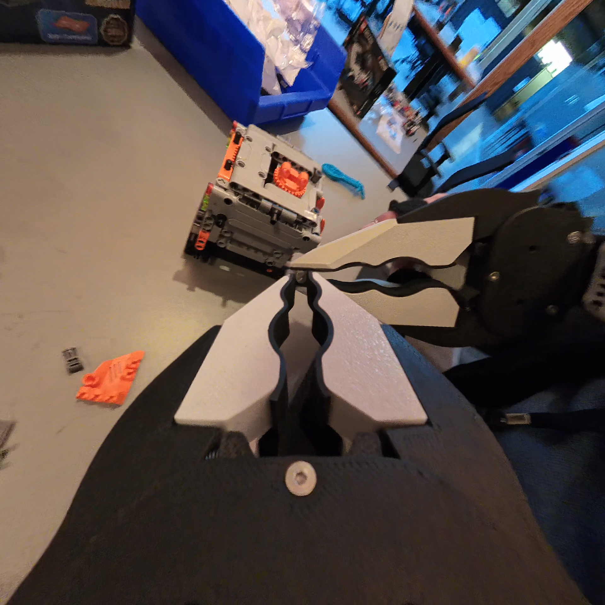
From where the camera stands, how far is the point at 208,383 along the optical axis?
7.3 centimetres

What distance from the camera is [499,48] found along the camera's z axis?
158.06 inches

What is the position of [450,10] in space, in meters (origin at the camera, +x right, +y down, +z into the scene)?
(2.332, -4.616, 4.009)

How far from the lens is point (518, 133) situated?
4299 mm

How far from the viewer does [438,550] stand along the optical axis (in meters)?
0.041

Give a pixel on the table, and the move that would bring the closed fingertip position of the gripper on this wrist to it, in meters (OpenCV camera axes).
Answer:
(82, 196), offset (-0.189, -0.075, 0.065)

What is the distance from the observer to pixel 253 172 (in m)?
0.186

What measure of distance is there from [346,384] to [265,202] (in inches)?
5.85

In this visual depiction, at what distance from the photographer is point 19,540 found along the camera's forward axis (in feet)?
0.442

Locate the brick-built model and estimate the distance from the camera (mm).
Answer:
[262, 203], 179 mm

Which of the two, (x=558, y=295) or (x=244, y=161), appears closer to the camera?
(x=558, y=295)

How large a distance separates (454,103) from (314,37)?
499.3 cm

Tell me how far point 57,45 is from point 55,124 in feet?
0.361

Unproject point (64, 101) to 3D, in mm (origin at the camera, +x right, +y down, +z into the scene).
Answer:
(-226, -190, 241)

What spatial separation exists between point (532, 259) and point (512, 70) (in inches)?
157.35

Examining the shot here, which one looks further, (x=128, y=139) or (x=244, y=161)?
(x=128, y=139)

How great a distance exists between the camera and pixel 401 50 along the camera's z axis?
3616mm

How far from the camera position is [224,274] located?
0.260 m

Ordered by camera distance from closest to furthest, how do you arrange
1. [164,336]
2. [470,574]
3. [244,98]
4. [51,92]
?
[470,574] → [164,336] → [51,92] → [244,98]
